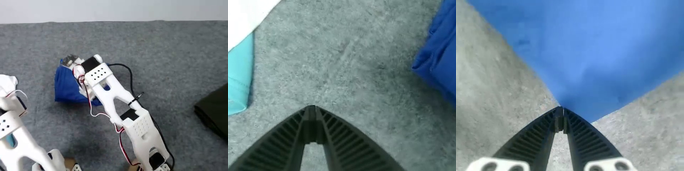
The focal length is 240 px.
the spot at pixel (405,94) distance from lens ... 25.3 cm
Euclidean the spot at pixel (327,121)–the spot at pixel (405,94) ... 15.0 cm
the spot at pixel (327,121) range from camera ... 12.3 cm
viewer distance to the spot at pixel (354,75) ... 24.6 cm
direct distance the spot at pixel (414,64)–the spot at pixel (429,116) ... 5.8 cm
the spot at pixel (280,91) depth (from camera) ... 24.2 cm
